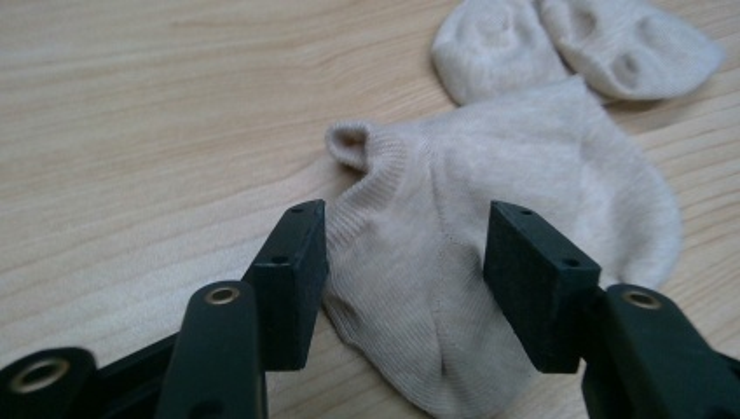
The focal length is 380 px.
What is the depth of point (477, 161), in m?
0.118
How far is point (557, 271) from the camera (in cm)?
6.8
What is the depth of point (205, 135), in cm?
13.9
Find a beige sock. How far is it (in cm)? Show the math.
Location: (494, 56)
Edge pixels: (433, 61), (544, 32)
Apparent span = sqrt((544 - 433)**2 + (61 - 32)**2) = 115 px
Real span ~ 5.0 cm
Depth = focal length * real span / apparent span = 380 * 5.0 / 115 = 16.5 cm
